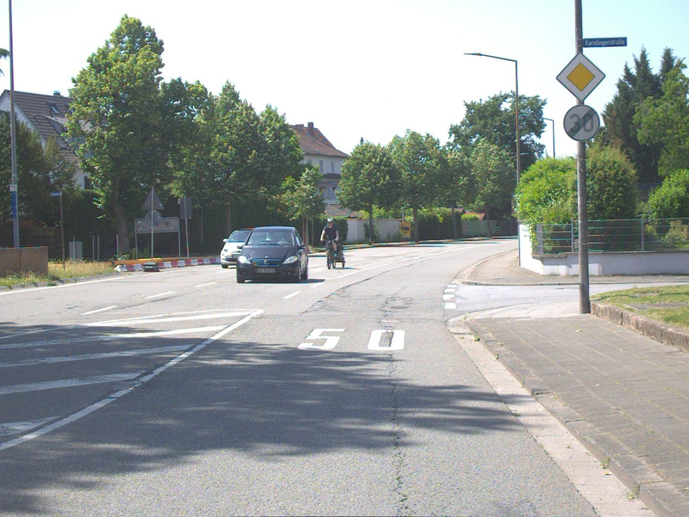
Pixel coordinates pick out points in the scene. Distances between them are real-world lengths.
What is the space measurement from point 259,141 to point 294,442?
6755 cm

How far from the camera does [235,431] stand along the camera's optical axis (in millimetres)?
11425

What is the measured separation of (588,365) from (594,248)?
26.2 metres

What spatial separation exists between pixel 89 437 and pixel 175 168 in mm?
57997

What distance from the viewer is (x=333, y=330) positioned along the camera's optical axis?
23.8 m

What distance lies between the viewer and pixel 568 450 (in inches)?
424

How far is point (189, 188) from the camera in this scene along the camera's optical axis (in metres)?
78.5

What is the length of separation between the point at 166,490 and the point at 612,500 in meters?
2.67

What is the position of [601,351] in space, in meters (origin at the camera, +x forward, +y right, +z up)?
(17.89, 3.11, -1.12)

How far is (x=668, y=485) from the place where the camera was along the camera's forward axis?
8.68 meters

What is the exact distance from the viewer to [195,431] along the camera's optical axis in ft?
37.6

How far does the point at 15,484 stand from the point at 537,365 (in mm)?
8659

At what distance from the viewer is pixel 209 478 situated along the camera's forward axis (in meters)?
9.26

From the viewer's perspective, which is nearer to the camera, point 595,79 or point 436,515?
point 436,515

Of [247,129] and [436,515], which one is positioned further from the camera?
[247,129]

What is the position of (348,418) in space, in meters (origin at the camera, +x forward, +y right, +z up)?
(12.27, 0.03, -1.33)

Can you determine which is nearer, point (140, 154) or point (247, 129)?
point (140, 154)

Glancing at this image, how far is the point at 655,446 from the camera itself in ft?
33.2

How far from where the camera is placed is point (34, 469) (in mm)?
9641

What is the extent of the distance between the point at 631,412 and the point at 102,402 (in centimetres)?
473

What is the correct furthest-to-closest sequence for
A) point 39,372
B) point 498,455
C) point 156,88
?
point 156,88
point 39,372
point 498,455

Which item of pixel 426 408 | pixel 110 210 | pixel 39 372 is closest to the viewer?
pixel 426 408

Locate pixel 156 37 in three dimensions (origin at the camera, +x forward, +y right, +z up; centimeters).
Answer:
(6968, -891, 1038)
